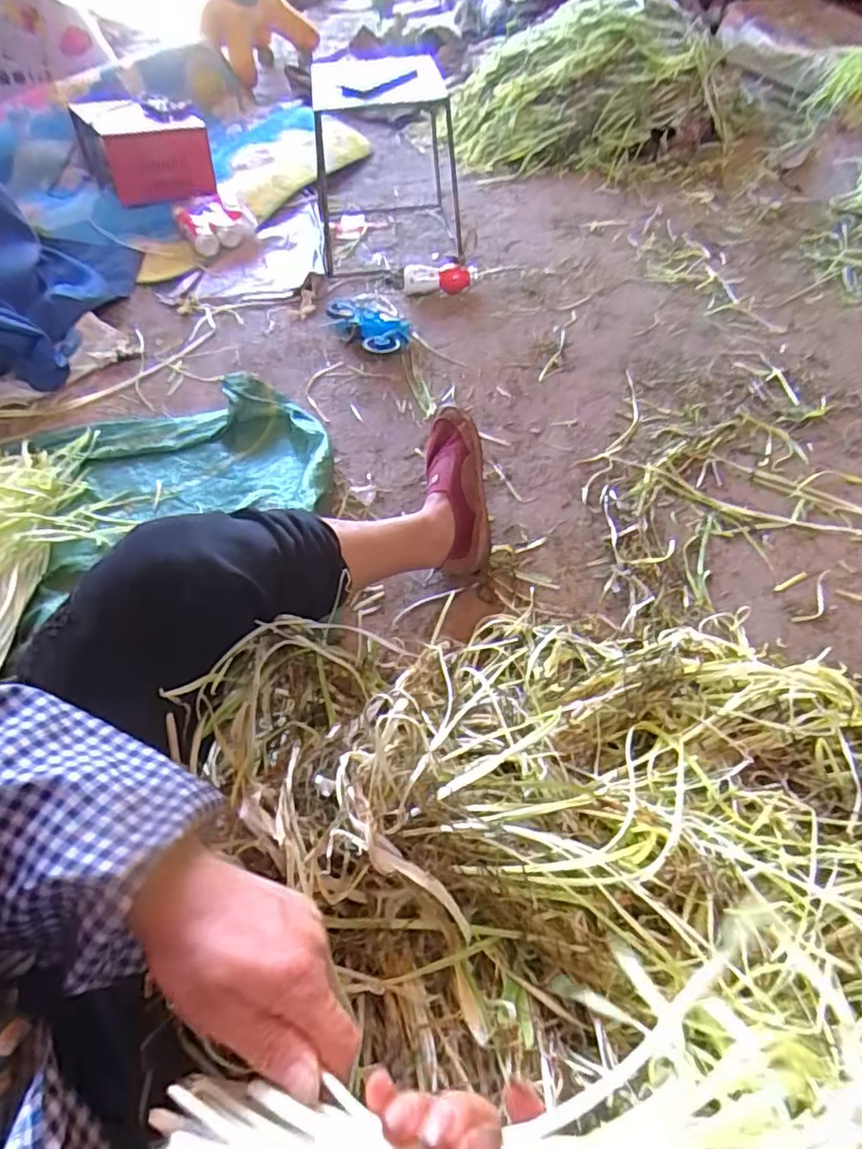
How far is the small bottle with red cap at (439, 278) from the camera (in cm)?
126.0
